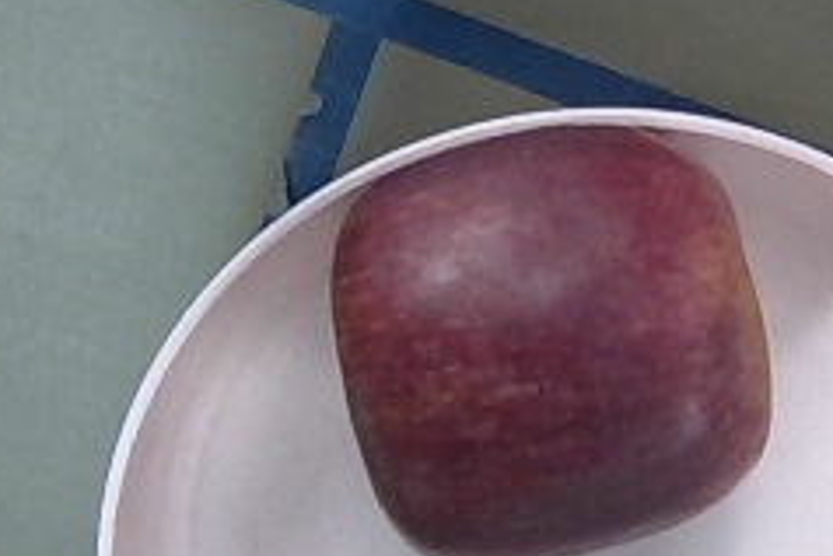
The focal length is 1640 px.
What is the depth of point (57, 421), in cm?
33.6
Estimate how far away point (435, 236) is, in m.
0.259
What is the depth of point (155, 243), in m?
0.326
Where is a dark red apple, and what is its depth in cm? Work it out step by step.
Position in the image: (540, 288)
Edge pixels: (344, 392), (755, 289)
Size in pixels = √((755 − 344)² + (392 − 289)²) = 424 px
Real size ≈ 6.8 cm
Distance from the camera = focal length × real size ÷ size in pixels = 1640 × 6.8 ÷ 424 = 26.3 cm
